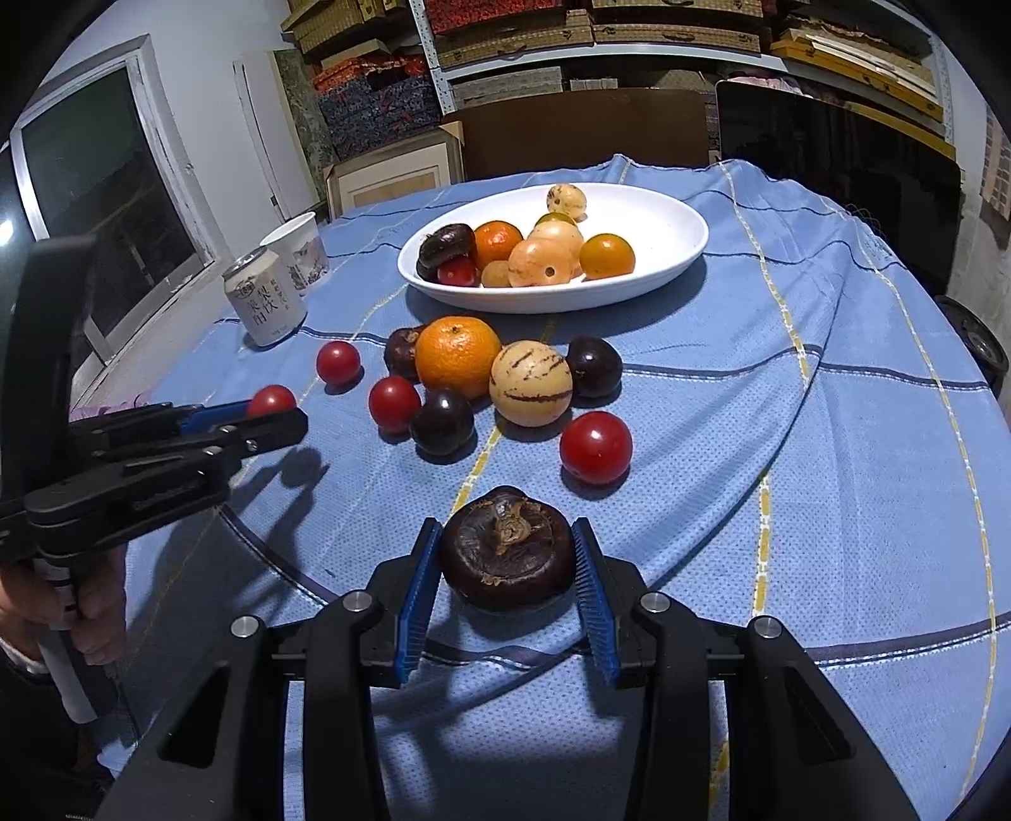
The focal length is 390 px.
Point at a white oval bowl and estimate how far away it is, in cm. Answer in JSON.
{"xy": [665, 232], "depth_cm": 28.8}
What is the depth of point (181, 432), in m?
0.143
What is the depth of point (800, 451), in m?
0.146
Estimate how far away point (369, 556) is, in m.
0.161
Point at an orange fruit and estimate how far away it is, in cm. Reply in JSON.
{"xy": [496, 237], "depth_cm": 26.4}
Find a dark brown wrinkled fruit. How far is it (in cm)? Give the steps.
Location: (507, 554)
Endpoints: (448, 583), (566, 521)
Size in the image = sqrt((566 - 448)^2 + (583 - 521)^2) = 133 px
True size ≈ 3.9 cm
Distance = focal length * true size / size in the image = 390 * 3.9 / 133 = 11.4 cm
